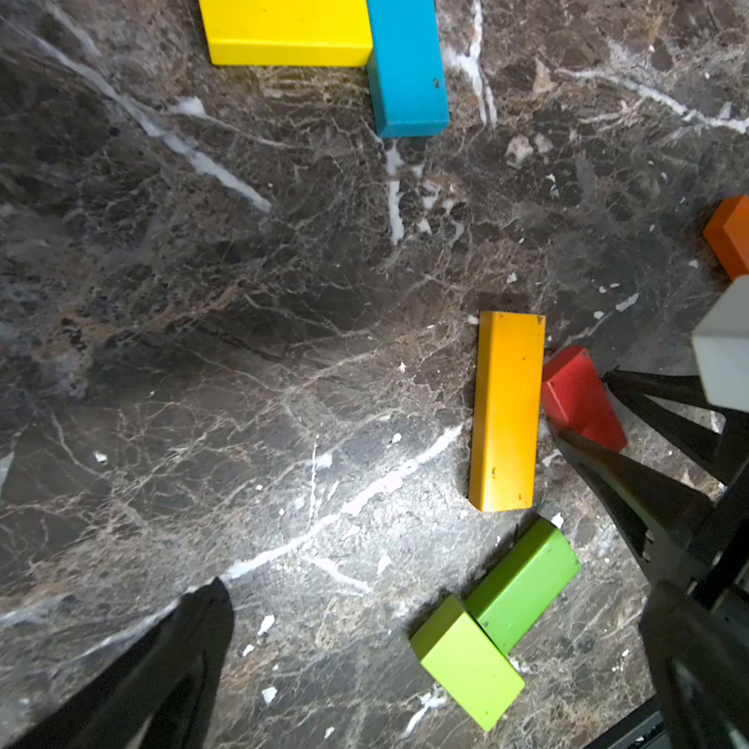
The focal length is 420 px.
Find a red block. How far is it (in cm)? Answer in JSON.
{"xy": [572, 389], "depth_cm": 21.5}
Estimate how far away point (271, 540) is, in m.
0.18
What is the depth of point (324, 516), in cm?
18.8
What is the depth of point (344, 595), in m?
0.19
